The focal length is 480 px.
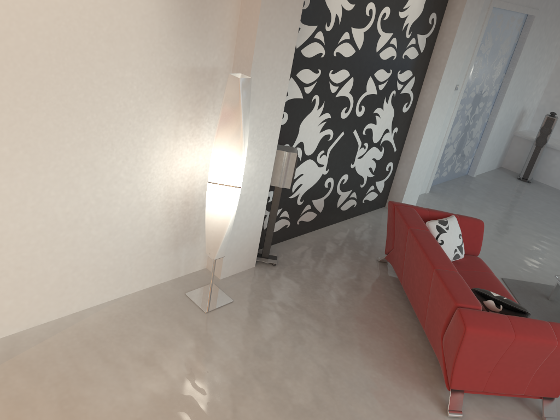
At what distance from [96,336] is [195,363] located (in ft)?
2.33

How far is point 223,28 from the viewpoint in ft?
10.8

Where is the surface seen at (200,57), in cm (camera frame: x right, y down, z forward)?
(-53, -103, 327)

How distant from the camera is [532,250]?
227 inches

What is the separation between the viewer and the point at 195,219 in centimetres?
390

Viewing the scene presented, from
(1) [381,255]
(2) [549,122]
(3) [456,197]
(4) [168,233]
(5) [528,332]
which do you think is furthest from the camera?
(2) [549,122]

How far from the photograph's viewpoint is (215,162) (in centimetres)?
326

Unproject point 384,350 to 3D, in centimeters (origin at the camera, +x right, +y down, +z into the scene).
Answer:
(80, 107, 370)

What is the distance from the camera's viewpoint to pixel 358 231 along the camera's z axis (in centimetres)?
541

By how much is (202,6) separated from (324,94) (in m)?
1.54

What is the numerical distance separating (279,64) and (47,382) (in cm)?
258

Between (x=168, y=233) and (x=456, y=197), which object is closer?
(x=168, y=233)

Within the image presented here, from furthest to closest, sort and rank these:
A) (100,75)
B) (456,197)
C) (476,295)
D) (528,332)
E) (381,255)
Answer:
(456,197)
(381,255)
(476,295)
(528,332)
(100,75)

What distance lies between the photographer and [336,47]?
4.18m

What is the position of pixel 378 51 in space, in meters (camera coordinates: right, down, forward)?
(0.94, -1.51, 4.62)

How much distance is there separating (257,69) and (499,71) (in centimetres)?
502

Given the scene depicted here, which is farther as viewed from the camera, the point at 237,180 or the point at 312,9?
the point at 312,9

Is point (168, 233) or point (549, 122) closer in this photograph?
point (168, 233)

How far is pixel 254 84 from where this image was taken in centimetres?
344

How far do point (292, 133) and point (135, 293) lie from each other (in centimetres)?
188

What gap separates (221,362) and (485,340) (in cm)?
172

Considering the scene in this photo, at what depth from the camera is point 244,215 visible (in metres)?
3.99

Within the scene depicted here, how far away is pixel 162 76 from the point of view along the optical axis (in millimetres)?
3128
